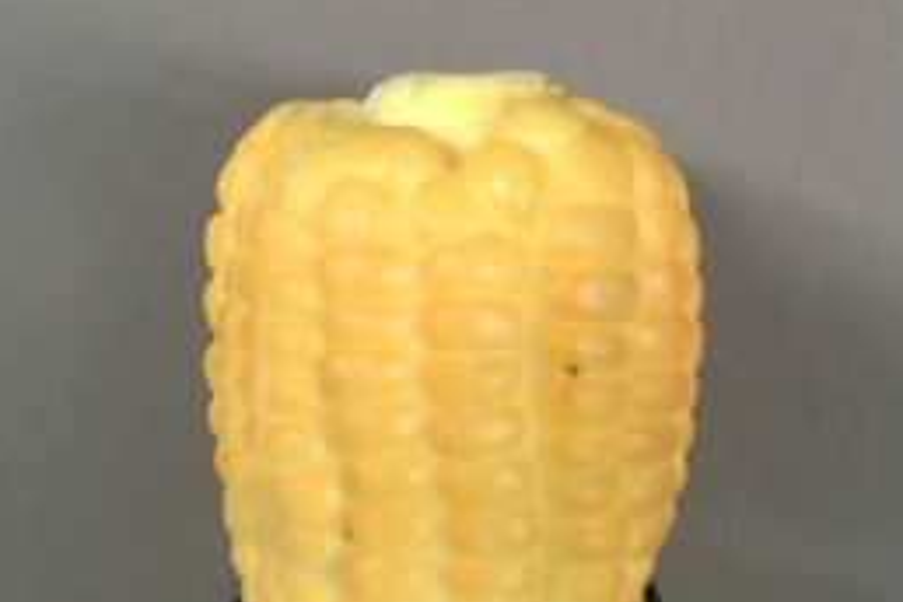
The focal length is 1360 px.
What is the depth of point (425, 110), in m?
0.13
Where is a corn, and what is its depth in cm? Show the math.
Pixel: (453, 257)
Endpoints: (225, 505), (673, 505)
Size in the image = 673 - 225 = 448 px
Physical size ≈ 4.1 cm
Distance from the camera = focal length * physical size / size in the image = 1360 * 4.1 / 448 = 12.4 cm
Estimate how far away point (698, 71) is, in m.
0.17
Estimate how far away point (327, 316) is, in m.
0.12
